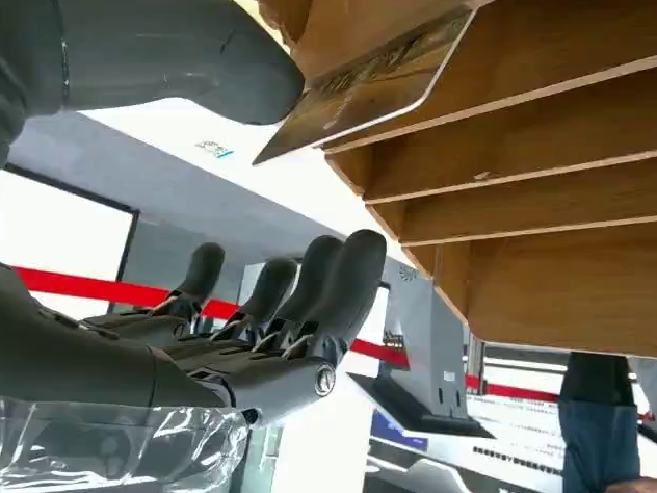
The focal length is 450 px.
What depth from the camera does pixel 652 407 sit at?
2.727m

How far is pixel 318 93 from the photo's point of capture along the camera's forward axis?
13.5 cm

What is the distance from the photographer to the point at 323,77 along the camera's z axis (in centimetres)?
13.9

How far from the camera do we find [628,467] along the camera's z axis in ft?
6.636

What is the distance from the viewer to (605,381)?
2.279 m

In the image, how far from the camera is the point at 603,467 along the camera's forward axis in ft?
6.726

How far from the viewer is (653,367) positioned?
9.116ft
